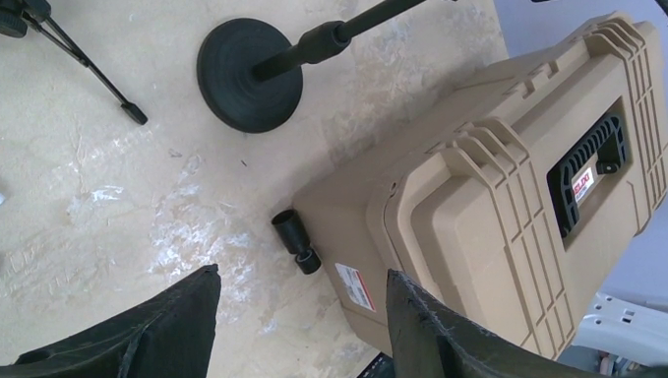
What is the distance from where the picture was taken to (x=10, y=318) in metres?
0.312

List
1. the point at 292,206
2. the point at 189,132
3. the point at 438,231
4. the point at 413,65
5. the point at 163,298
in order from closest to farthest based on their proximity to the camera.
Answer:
the point at 163,298, the point at 438,231, the point at 189,132, the point at 292,206, the point at 413,65

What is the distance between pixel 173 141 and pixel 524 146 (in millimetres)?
298

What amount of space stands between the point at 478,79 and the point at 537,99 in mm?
203

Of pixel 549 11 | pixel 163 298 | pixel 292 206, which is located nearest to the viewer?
pixel 163 298

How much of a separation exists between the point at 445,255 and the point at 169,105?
0.888 ft

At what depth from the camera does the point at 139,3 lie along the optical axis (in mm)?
364

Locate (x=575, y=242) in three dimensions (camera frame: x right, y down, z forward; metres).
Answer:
(0.220, 0.049, 0.385)

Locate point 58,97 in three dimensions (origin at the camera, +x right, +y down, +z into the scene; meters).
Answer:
(-0.217, -0.072, 0.329)

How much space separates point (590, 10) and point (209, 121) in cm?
55.0

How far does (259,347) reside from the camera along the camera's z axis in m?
0.439

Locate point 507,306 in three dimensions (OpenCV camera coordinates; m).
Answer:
(0.134, 0.091, 0.325)

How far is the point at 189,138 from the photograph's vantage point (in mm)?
392

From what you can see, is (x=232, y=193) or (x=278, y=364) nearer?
(x=232, y=193)

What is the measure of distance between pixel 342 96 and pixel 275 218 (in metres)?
0.164

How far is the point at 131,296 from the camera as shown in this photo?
14.31 inches

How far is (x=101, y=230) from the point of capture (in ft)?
1.146

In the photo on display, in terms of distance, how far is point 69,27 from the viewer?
333 mm

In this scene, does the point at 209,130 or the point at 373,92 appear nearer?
the point at 209,130

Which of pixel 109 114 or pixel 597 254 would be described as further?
pixel 597 254

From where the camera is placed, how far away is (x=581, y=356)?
0.862 m

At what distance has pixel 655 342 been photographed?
16.78 inches

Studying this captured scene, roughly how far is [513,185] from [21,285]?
0.385 m
